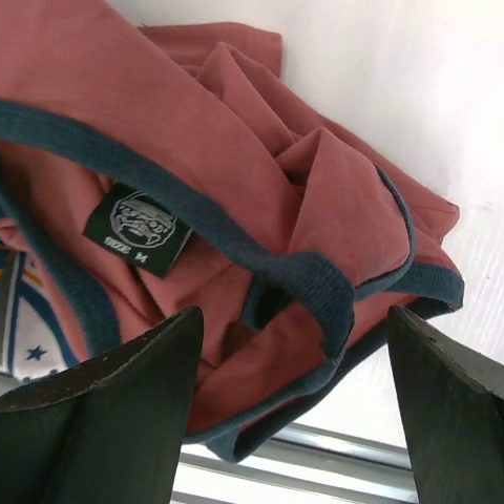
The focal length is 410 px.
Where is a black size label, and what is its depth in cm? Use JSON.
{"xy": [130, 225], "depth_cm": 17.0}
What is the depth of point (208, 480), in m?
0.281
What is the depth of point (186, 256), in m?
0.176
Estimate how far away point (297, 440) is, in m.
0.279
